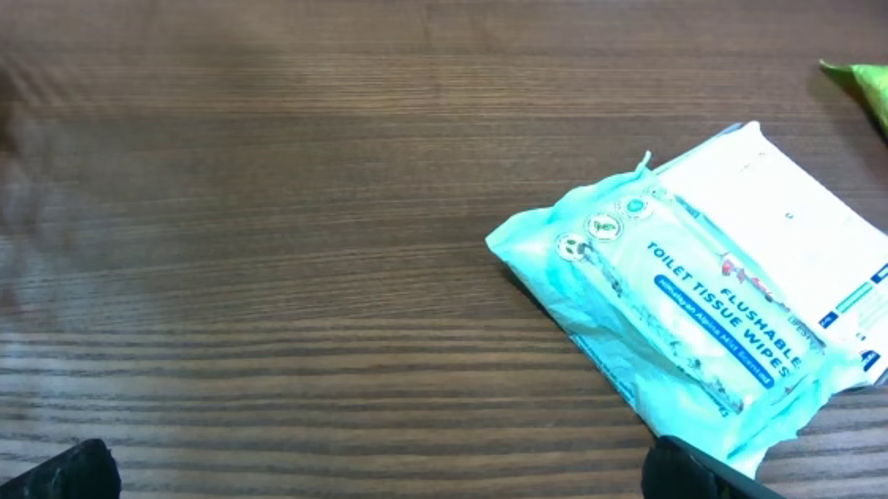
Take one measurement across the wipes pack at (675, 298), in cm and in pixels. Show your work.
Physical span ≈ 11.7 cm
Edges: (580, 188), (794, 435)
Span in the image = √((794 - 580)² + (435 - 188)²) = 327 px
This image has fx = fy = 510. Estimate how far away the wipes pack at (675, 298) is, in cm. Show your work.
Distance = focal length · physical span / span in the image = 510 · 11.7 / 327 = 18.2 cm
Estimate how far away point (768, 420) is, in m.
0.17
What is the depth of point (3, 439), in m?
0.18
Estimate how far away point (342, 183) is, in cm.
25.0
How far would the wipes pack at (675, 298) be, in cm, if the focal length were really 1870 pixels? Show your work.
Distance = focal length · physical span / span in the image = 1870 · 11.7 / 327 = 66.9 cm
